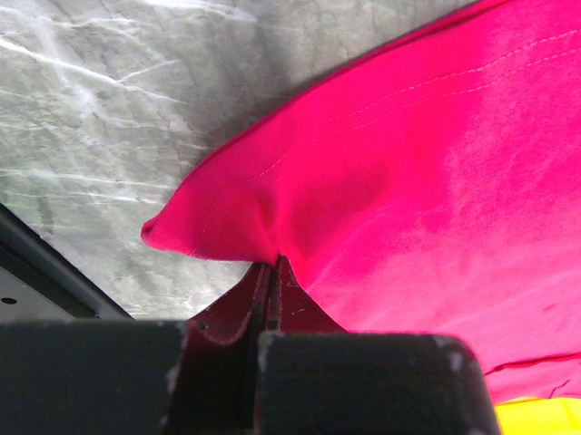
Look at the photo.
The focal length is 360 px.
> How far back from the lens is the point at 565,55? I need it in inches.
4.1 inches
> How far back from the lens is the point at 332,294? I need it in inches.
8.0 inches
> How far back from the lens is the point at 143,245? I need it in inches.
6.1 inches
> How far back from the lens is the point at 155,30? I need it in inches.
3.5 inches
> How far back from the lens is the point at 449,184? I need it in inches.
5.6 inches
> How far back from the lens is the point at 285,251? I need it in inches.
6.3 inches
